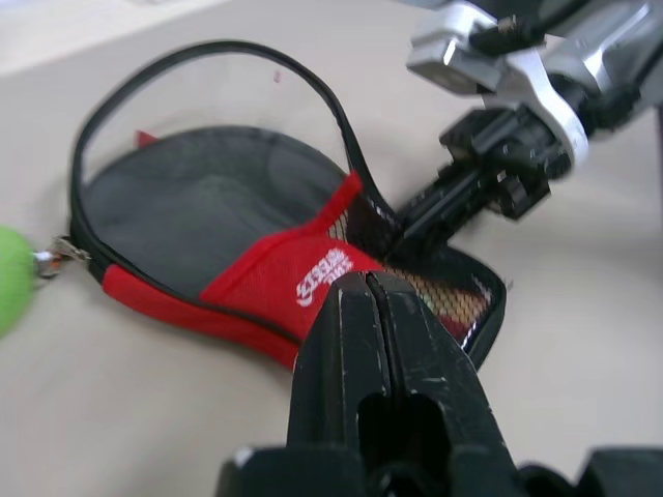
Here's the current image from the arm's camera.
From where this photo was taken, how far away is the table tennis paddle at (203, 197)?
261 mm
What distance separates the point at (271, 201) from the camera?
276 mm
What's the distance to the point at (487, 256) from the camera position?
265 mm
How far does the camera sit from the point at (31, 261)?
236 mm
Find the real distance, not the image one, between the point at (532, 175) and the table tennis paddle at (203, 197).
193 mm
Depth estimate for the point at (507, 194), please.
219 mm
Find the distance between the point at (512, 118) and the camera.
207 mm
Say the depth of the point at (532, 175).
208 mm
